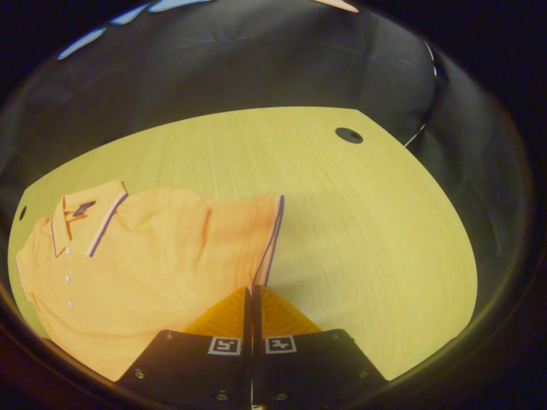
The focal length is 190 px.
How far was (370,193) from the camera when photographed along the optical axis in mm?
214

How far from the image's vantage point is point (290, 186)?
21.1 centimetres

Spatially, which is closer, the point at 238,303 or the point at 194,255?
the point at 238,303

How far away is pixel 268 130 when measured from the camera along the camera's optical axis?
11.56 inches

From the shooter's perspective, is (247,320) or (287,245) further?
(287,245)

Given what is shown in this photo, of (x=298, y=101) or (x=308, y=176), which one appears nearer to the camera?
(x=308, y=176)

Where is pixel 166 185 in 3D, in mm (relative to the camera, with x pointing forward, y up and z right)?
(202, 29, -134)

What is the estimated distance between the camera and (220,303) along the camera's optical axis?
10.6 centimetres

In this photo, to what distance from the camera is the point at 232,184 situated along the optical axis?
0.684 ft

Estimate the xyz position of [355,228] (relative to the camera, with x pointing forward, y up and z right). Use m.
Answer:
(0.179, -0.027, 0.088)

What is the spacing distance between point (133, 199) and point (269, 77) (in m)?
0.359

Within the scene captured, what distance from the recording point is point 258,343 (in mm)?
65

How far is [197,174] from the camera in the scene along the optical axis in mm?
217

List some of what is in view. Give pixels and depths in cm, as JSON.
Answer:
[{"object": "sleeve hem", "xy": [269, 245], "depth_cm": 16.3}]

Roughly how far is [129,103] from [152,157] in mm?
181

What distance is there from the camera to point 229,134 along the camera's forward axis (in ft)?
0.921

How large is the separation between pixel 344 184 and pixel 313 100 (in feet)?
0.970

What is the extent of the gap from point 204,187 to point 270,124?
0.195m
